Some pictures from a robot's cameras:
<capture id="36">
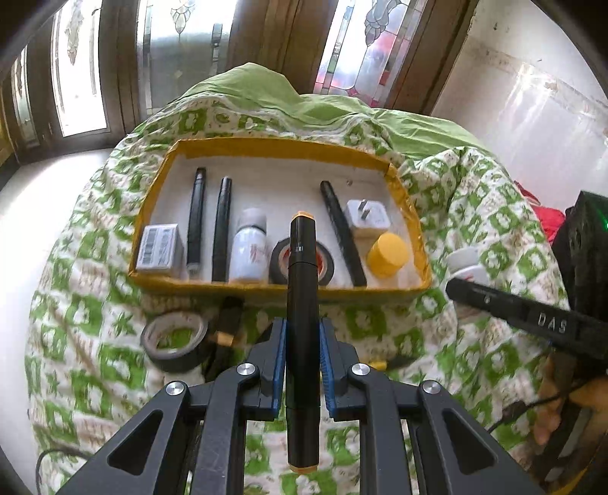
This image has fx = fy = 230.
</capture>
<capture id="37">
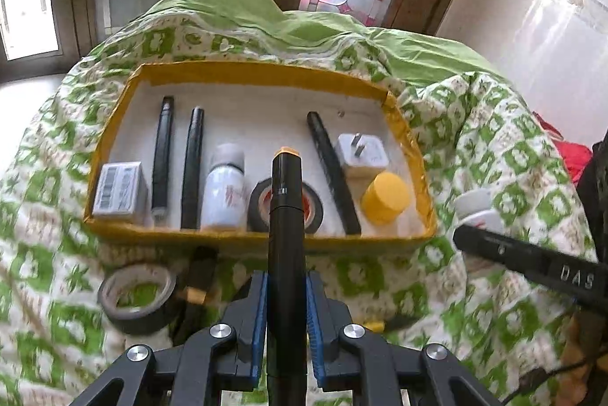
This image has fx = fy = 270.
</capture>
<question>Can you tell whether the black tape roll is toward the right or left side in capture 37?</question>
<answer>left</answer>
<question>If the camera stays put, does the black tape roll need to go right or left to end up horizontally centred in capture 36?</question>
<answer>right</answer>
